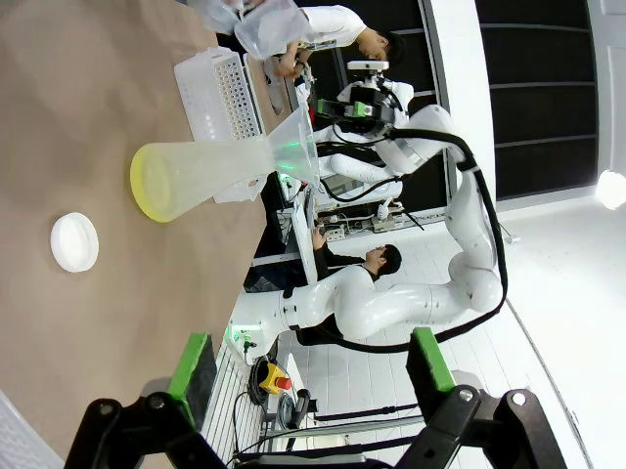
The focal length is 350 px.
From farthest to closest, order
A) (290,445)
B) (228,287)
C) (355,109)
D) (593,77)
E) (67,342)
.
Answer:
(593,77), (290,445), (228,287), (355,109), (67,342)

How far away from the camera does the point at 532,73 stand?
3.784 m

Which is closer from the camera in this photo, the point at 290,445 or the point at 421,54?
the point at 290,445

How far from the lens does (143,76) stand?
430 millimetres

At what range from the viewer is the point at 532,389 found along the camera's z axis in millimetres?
2398

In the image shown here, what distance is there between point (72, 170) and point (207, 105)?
12.60 inches

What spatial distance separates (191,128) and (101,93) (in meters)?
0.247

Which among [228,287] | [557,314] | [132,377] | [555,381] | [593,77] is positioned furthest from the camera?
[593,77]

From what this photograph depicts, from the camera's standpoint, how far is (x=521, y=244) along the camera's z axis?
4.086m

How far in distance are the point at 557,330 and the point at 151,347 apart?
3.634 m

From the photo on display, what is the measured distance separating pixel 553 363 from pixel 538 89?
3.637 metres

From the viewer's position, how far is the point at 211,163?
386 mm

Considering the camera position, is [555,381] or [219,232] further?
[555,381]

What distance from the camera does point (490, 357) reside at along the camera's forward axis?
285.8 centimetres

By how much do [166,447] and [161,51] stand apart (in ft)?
1.937

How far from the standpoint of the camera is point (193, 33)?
628 mm

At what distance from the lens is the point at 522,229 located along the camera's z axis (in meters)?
4.342

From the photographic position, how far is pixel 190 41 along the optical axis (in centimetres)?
61.2

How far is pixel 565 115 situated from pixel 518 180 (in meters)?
1.298

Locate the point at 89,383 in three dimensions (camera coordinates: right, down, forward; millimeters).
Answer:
(-198, 127, 255)

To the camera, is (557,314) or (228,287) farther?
(557,314)

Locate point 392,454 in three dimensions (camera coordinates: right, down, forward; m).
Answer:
(0.615, 1.619, 2.292)

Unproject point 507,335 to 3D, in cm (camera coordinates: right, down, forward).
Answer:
(190.1, 92.0, 299.5)
